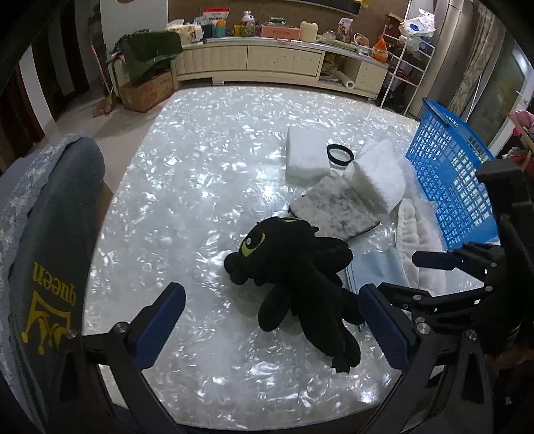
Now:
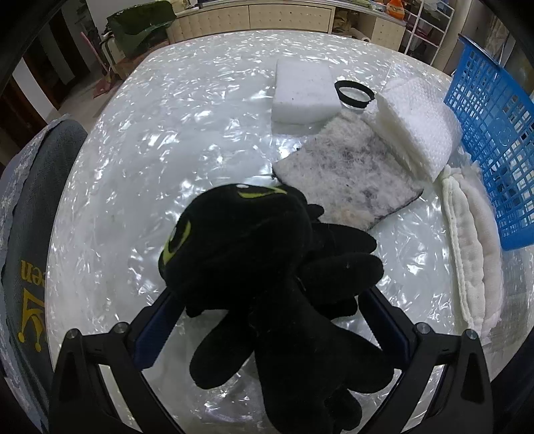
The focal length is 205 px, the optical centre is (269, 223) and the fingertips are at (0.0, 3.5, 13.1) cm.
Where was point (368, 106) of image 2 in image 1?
[348, 167]
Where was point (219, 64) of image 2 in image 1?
[241, 121]
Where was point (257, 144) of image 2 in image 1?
[279, 191]
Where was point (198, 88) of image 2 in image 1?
[229, 141]
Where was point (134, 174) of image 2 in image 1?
[189, 201]
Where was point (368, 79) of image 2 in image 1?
[350, 140]
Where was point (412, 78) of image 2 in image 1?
[381, 141]
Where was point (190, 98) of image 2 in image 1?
[225, 149]
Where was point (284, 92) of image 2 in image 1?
[295, 156]
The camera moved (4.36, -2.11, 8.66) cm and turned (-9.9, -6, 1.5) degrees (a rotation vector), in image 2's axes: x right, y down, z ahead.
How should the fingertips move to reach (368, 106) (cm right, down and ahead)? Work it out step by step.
Match in image 1: (348, 167)
Lens distortion: too large to triangulate
Depth by eye ≈ 13.8 cm
Right of the camera ≈ 8.3 cm
Down from the camera ≈ -9.9 cm
Offset = (right, down, depth) - fingertips = (8.3, -9.9, 13.8) - (0.0, 3.5, 13.1) = (8.3, -13.4, 0.7) cm
Between the fingers? no
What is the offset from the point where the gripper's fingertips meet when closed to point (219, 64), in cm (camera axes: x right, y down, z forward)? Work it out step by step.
Match in image 1: (241, 121)
Lens distortion: too large to triangulate
Depth by eye ≈ 20.0 cm
Right of the camera ≈ -6.6 cm
Down from the camera ≈ -20.5 cm
Offset = (right, down, depth) - fingertips = (-6.6, -20.5, 20.0) - (0.0, 3.5, 13.1) = (-6.6, -24.0, 6.9) cm
Between the fingers? no
